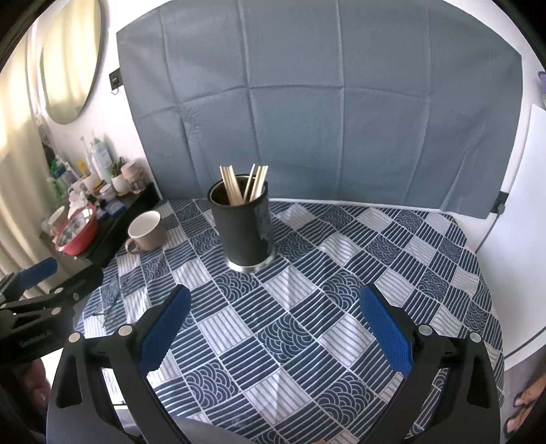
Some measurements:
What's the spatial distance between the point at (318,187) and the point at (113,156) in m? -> 0.725 m
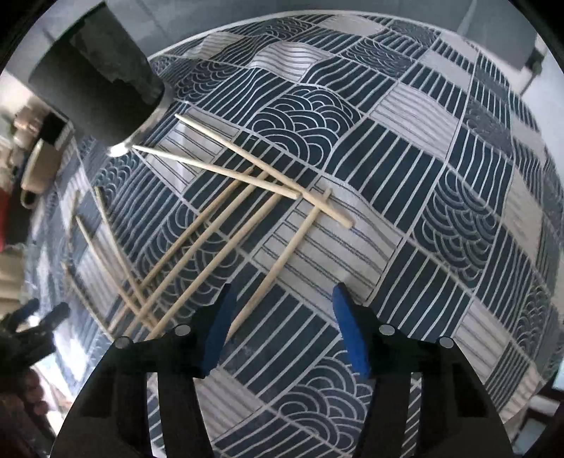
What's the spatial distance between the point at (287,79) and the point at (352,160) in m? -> 0.110 m
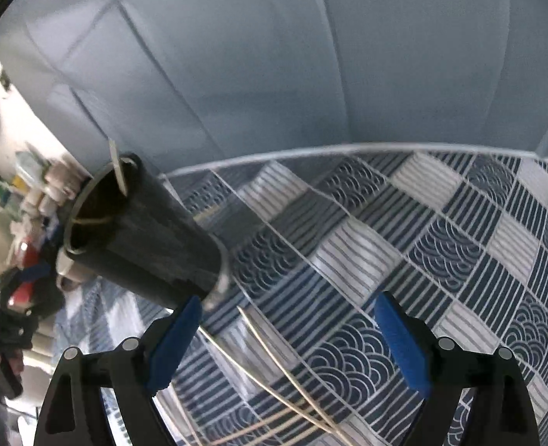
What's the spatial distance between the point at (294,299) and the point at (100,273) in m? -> 0.186 m
